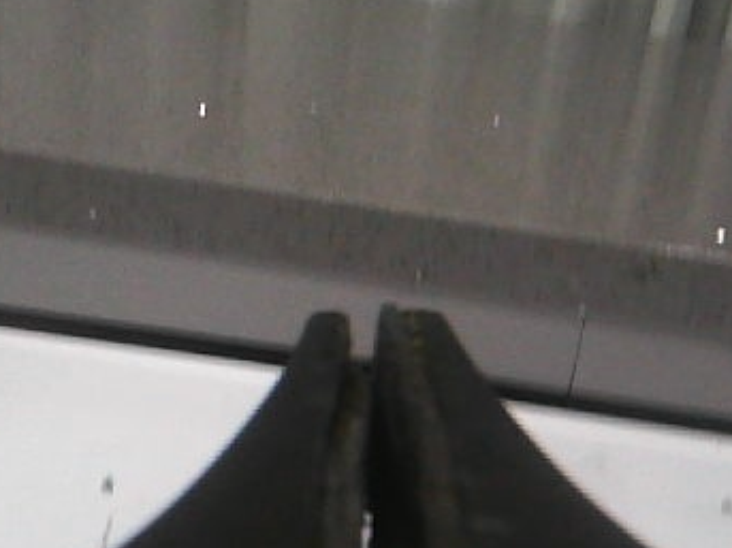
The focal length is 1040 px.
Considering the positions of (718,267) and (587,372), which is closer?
(718,267)

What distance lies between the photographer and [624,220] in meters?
0.550

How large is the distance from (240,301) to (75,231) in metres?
0.091

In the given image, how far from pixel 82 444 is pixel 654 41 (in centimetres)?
80.1

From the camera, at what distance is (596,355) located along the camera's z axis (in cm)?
55.0

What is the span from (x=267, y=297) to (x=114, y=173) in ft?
0.330

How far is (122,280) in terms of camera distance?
21.63 inches

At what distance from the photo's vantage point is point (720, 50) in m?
1.077

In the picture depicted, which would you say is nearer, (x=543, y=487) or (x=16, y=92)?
(x=543, y=487)

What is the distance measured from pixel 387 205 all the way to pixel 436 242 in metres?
0.031

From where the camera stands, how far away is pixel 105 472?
0.457 metres

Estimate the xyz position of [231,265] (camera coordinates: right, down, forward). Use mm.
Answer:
(-69, -5, 540)

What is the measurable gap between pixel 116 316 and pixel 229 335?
0.197ft

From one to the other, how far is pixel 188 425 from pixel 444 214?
0.158 m

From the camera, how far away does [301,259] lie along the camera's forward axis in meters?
0.535

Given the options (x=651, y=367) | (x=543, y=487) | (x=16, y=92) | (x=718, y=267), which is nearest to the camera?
(x=543, y=487)

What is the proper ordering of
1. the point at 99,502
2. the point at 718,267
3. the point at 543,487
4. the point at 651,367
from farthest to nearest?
the point at 651,367, the point at 718,267, the point at 99,502, the point at 543,487

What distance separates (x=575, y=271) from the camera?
526 millimetres

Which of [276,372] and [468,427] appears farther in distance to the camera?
[276,372]

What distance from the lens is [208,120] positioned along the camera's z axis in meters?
0.608

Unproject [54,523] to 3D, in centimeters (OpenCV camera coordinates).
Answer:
(-12.0, 9.5, 42.3)

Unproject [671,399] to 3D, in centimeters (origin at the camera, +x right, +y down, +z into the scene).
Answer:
(15.9, 6.5, 55.8)

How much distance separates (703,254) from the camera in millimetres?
519
